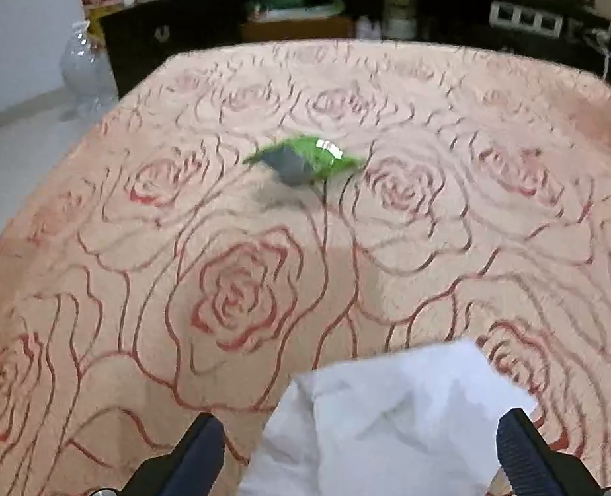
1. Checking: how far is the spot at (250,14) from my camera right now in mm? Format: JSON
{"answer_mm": 1227}
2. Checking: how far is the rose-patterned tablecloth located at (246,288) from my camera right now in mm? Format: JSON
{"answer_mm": 203}
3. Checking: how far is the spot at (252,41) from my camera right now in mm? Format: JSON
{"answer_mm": 1269}
